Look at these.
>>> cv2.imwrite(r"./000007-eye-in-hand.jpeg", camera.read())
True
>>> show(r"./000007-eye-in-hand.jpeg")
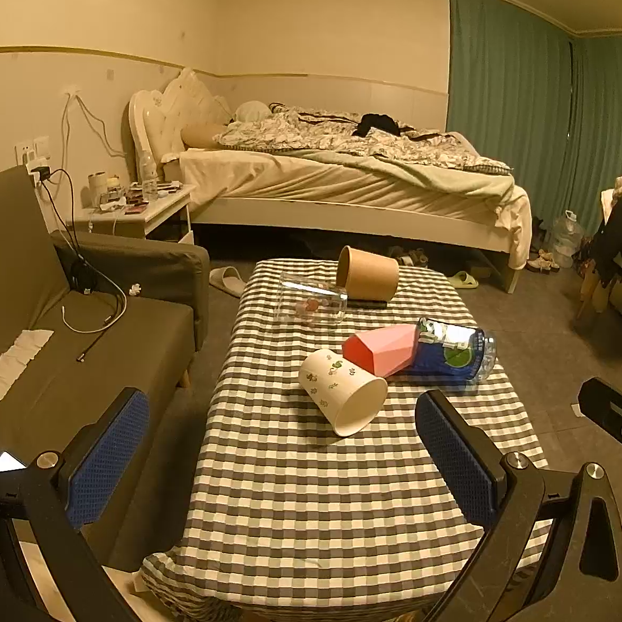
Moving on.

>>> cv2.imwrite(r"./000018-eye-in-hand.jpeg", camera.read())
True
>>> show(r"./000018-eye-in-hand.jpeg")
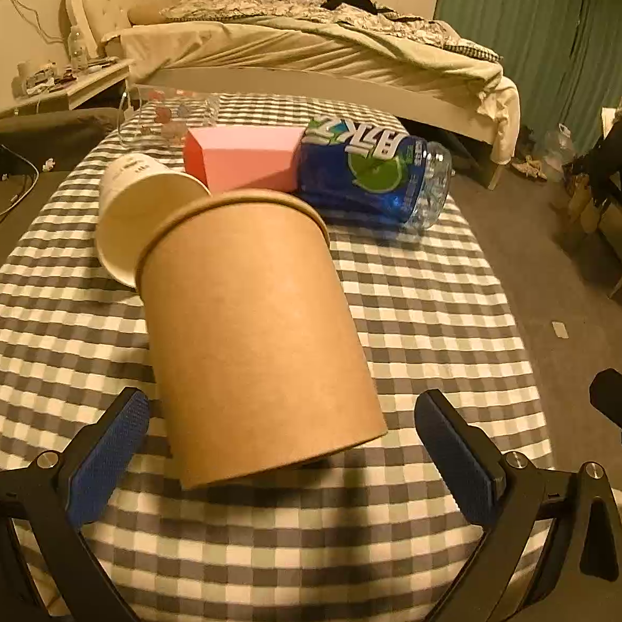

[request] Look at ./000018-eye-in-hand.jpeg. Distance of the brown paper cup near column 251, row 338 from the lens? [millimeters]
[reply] 91 millimetres
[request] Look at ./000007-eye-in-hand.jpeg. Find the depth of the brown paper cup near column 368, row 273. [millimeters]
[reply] 491 millimetres
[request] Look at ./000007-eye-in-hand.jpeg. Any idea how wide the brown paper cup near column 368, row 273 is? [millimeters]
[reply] 75 millimetres
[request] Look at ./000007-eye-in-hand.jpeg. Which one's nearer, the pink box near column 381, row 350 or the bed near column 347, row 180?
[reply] The pink box
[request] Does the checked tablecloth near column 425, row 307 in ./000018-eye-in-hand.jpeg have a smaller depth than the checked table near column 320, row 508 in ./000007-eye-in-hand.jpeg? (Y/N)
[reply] Y
